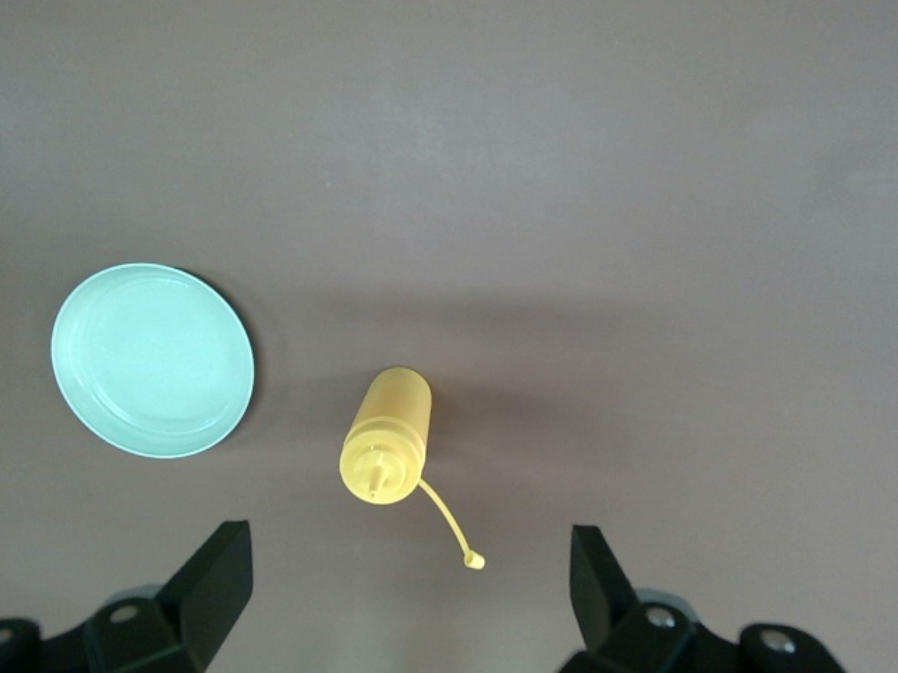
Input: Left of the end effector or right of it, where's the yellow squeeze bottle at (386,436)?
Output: left
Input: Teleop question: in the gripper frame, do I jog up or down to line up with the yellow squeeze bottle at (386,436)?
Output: down
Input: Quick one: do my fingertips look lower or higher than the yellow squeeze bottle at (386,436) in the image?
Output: lower
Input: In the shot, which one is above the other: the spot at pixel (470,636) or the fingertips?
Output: the fingertips
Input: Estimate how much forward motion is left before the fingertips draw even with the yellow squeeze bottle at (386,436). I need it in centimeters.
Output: approximately 23.3 centimeters
